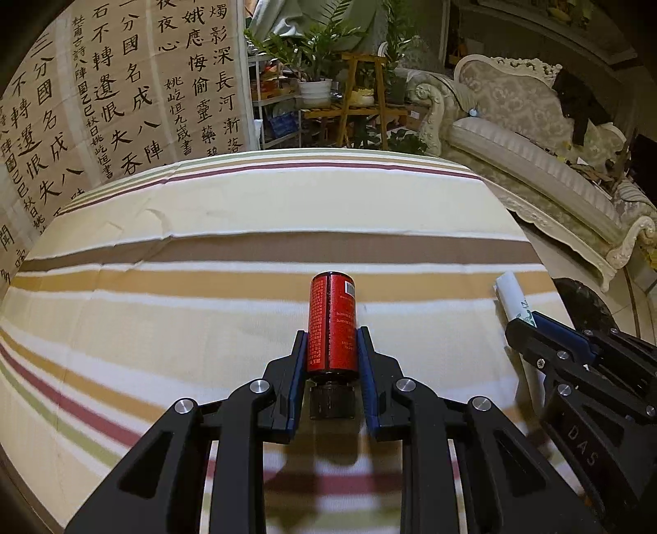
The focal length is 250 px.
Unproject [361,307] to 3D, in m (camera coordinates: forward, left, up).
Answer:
(0.150, -0.018, -0.019)

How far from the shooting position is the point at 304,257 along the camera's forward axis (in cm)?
17.6

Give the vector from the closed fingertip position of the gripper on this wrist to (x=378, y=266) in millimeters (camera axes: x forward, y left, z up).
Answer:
(40, -32, 41)

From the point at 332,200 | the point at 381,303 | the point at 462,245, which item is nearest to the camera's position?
the point at 381,303

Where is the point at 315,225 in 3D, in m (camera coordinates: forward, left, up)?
(0.198, 0.013, 0.040)

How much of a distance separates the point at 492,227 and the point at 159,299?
0.291 meters

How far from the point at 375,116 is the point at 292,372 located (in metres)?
1.305

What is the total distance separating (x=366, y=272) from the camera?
167 mm

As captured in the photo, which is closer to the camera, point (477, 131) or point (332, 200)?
point (332, 200)

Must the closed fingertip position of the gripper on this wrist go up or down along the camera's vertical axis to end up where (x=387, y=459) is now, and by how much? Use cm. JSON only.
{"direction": "down", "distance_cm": 5.2}

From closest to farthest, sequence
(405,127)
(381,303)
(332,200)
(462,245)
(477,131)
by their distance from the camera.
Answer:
(381,303) < (462,245) < (332,200) < (477,131) < (405,127)

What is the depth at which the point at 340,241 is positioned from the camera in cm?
18.7

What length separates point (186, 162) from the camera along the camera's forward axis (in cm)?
30.1

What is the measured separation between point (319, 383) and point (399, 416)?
43 millimetres

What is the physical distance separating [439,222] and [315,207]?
111 millimetres

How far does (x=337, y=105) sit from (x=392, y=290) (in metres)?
1.125

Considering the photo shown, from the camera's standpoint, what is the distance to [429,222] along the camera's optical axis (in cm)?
20.5

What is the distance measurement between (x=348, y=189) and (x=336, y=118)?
3.328ft

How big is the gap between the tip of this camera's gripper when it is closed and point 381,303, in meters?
0.041

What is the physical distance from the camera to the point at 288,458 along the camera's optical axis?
0.094 meters

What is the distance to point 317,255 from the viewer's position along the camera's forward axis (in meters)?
0.176

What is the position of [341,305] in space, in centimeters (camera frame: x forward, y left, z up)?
(11.5, -0.5, -1.4)

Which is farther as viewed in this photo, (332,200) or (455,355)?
(332,200)

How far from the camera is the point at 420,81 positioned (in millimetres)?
1118

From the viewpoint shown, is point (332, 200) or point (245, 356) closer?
point (245, 356)

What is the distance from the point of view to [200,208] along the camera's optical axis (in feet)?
0.715

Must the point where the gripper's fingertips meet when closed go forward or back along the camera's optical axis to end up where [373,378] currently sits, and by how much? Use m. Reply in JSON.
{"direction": "back", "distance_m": 0.048}
